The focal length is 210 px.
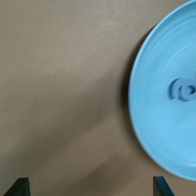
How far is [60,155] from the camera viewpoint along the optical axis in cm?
22.9

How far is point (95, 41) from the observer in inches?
8.66

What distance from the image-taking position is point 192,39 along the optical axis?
22.5 cm

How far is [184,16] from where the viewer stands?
0.701ft

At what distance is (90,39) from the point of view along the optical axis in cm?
21.9

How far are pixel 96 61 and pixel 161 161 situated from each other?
12.5cm

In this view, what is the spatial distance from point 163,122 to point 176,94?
1.37 inches

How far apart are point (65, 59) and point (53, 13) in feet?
0.155

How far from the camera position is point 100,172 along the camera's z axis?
236 millimetres

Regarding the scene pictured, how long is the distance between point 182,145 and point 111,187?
0.095 m

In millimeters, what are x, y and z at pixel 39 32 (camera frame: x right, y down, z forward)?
(-58, -66, 214)

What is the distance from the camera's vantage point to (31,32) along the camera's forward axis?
8.38 inches

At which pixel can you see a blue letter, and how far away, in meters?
(184,89), 0.227 meters

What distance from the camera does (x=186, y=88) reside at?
229mm

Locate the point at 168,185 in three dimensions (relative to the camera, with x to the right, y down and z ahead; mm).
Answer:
(44, 56, 129)
